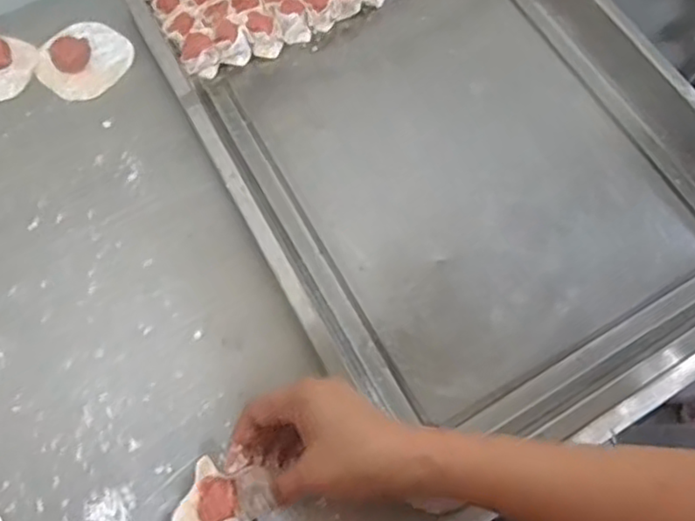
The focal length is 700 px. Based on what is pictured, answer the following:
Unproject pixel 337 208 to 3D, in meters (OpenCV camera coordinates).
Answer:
(-0.008, -0.045, 0.592)

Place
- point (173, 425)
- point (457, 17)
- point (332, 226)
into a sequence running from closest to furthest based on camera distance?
1. point (173, 425)
2. point (332, 226)
3. point (457, 17)

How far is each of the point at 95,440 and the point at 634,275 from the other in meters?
0.432

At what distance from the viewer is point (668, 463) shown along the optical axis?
36.2 centimetres

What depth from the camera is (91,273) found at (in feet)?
1.874

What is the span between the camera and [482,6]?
0.673 metres

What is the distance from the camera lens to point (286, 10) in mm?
630

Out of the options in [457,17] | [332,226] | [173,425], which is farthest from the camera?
[457,17]

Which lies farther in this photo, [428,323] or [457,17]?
[457,17]

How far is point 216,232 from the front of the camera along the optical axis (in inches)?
22.80

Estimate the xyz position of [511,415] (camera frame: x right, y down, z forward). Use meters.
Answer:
(0.122, 0.113, 0.525)

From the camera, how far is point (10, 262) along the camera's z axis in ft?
1.884

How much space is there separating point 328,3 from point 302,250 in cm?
24.0

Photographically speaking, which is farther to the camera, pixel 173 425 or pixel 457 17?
pixel 457 17

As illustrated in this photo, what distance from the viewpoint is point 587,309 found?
1.822ft

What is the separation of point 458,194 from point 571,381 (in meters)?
0.176

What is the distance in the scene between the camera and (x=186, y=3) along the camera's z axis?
2.064 ft

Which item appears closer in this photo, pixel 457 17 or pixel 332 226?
pixel 332 226

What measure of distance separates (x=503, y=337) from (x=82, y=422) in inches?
12.53

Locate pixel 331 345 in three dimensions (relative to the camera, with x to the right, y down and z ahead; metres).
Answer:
(-0.011, 0.059, 0.504)

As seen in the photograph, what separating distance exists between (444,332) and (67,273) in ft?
0.994

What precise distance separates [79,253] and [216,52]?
20.8 cm

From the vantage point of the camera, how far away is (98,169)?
604 mm
